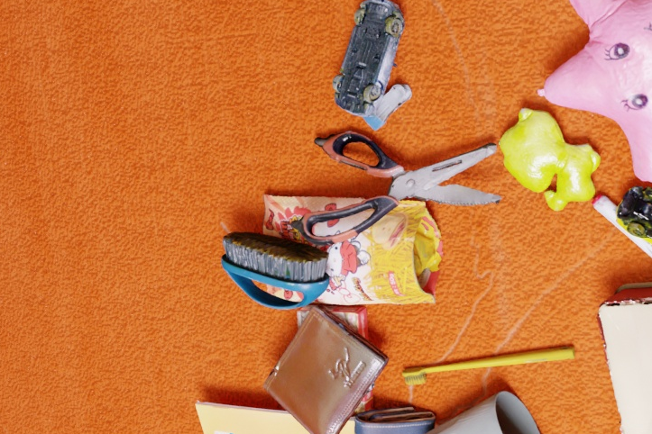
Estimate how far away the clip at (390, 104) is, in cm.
85.4
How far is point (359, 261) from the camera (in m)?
0.848
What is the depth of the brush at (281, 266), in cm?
87.3
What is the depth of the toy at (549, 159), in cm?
80.1
